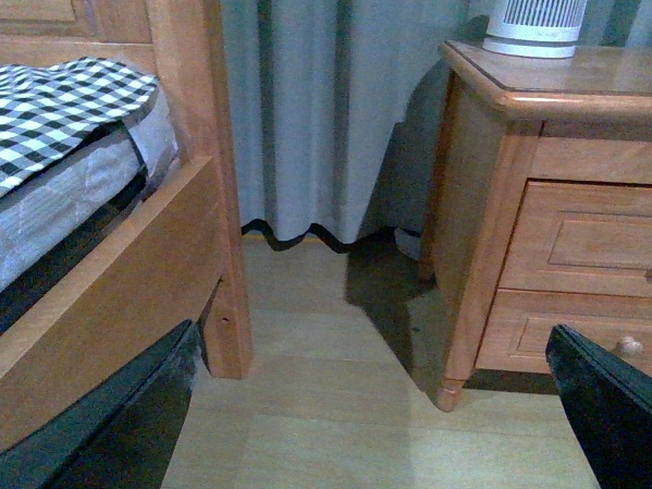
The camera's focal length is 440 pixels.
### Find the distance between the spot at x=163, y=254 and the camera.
~397 mm.

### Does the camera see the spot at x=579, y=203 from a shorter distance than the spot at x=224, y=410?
Yes.

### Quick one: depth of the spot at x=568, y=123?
~413 mm.

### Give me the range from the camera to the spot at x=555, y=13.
~571 mm.

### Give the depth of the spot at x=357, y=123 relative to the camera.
~886 mm.

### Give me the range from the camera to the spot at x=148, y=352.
~86 mm.

